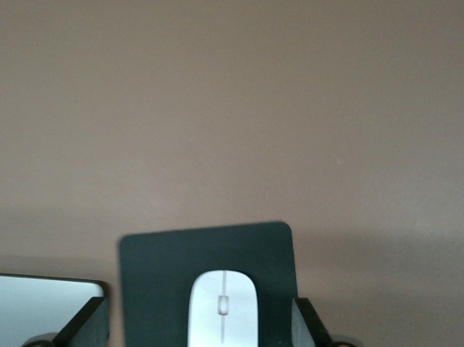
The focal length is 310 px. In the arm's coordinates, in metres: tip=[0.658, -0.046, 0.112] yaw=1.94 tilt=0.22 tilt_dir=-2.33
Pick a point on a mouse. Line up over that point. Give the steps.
Mouse: pixel (223, 310)
Spot straight below the gripper: (219, 283)
Error right in the picture ≈ 0.002 m
Error up in the picture ≈ -0.021 m
Picture right, in the arm's axes = (cos(yaw), sin(yaw)) = (cos(1.94), sin(1.94)) = (-0.361, 0.933)
Picture up, in the arm's axes = (-sin(yaw), cos(yaw)) = (-0.933, -0.361)
Move = error right × picture right + error up × picture up = 0.002 × (-0.361, 0.933) + (-0.021) × (-0.933, -0.361) = (0.019, 0.009) m
New position = tip + move = (0.658, -0.046) + (0.019, 0.009) = (0.677, -0.037) m
Distance to move = √(0.019² + 0.009²) = 0.021 m
Lined up to begin with (within 0.02 m)? 0.021 ≥ 0.02, so no
